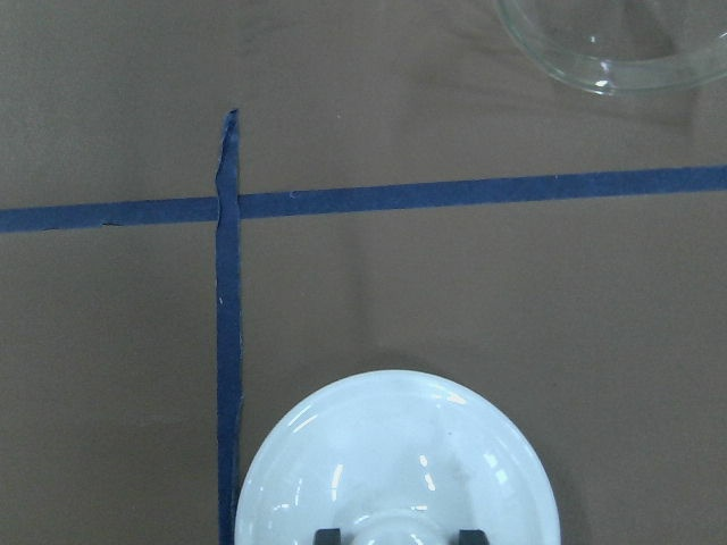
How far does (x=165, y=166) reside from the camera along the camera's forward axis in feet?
0.689

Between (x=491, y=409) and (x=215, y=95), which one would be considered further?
(x=215, y=95)

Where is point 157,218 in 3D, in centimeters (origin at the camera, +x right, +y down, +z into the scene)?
(-8.1, -2.2, 20.8)

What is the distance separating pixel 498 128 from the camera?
0.207m

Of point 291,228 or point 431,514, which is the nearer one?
point 431,514

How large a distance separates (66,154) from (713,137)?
10.07 inches

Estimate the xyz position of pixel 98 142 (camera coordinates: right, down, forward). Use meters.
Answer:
(-0.107, -0.053, 0.213)

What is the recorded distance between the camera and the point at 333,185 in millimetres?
206

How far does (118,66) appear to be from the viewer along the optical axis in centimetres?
21.6

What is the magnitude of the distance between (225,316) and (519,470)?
4.68 inches

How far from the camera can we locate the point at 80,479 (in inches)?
7.76

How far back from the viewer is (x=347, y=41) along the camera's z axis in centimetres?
21.4

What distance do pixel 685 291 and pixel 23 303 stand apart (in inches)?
9.99

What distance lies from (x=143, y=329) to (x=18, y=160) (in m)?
0.088

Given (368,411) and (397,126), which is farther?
(397,126)

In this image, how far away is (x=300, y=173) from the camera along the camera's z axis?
207 mm

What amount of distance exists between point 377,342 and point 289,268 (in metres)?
0.044

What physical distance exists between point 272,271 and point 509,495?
116mm

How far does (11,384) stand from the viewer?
203 mm

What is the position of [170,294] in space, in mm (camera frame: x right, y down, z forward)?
(-74, 8, 204)

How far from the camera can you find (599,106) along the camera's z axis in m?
0.206
